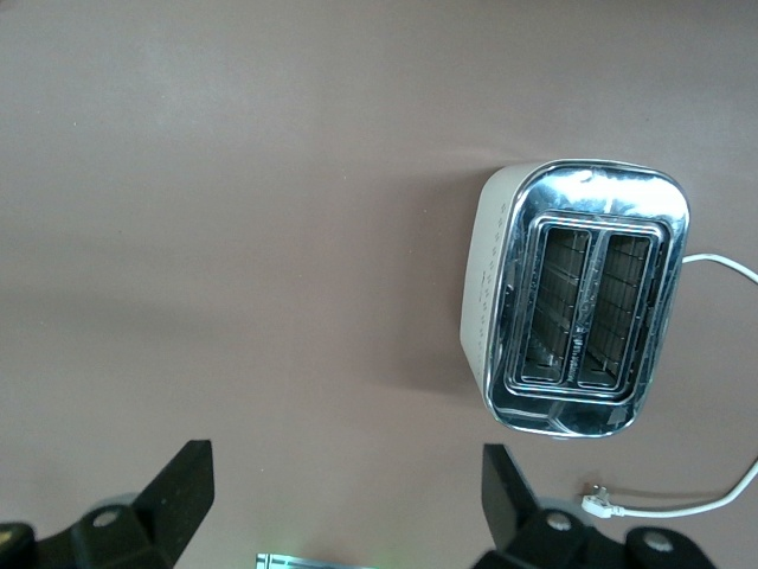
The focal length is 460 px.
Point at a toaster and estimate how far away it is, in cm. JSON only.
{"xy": [577, 249], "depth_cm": 41.1}
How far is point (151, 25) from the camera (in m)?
0.521
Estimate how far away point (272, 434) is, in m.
0.638
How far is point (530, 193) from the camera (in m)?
0.382
